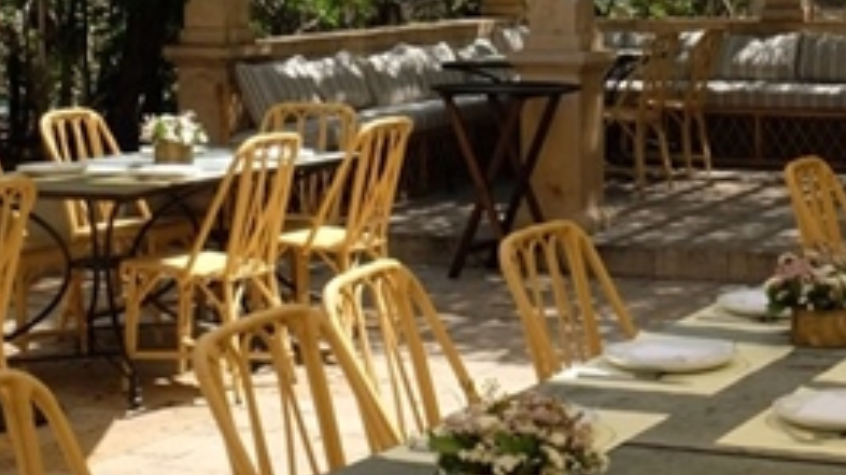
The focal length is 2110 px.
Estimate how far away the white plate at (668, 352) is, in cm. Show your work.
Edge pixels: (602, 352), (735, 358)
True span ~ 25.2 cm
Span in the image = sqrt((735 - 602)**2 + (358 - 352)**2) = 133 px
Distance from the camera = focal length * true span / span in the image = 2110 * 25.2 / 133 = 399.8 cm
